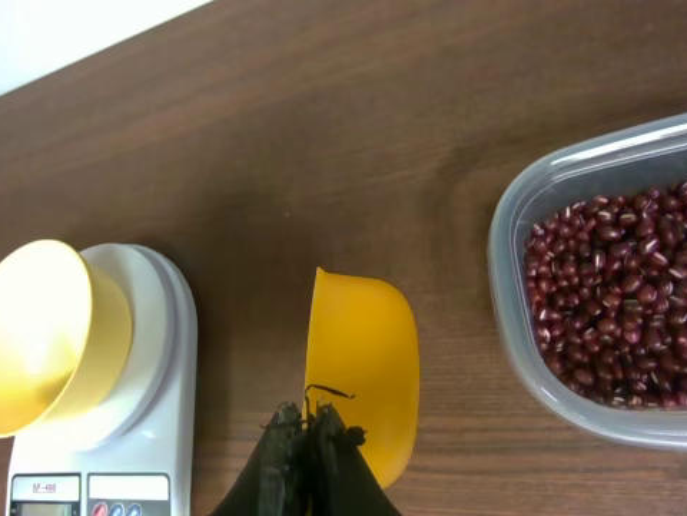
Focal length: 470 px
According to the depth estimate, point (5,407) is 27.9 cm from the camera.
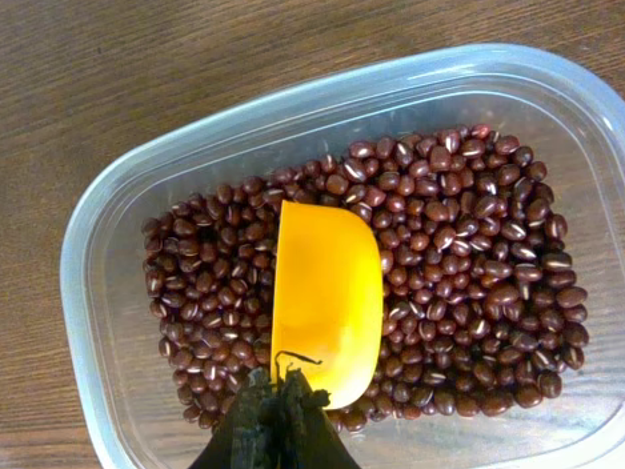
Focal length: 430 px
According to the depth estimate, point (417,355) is 14.7 cm from the camera.
